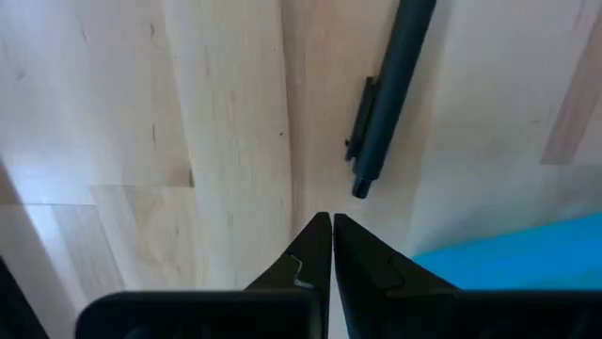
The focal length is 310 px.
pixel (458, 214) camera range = 13.2 cm
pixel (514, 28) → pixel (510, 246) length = 8.7 cm
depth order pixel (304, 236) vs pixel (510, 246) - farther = pixel (510, 246)
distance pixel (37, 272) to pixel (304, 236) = 15.7 cm
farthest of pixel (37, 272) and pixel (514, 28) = pixel (37, 272)
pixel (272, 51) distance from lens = 10.6 cm
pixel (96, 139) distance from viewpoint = 12.2 cm
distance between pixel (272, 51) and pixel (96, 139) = 8.0 cm
